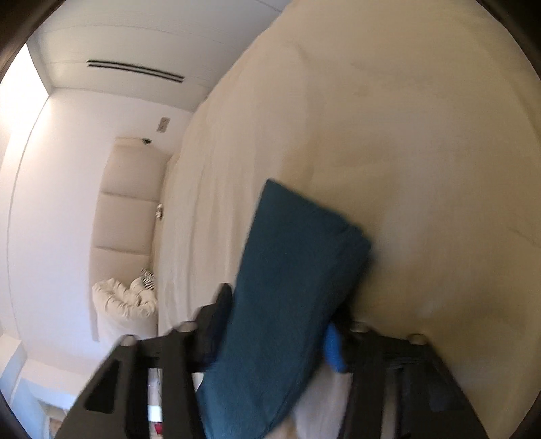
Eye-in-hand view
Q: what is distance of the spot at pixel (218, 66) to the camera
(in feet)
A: 4.4 feet
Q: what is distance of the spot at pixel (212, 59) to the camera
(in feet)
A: 4.2 feet
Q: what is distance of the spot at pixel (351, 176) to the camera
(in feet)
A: 0.5 feet
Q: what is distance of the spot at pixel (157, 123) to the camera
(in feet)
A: 5.4 feet
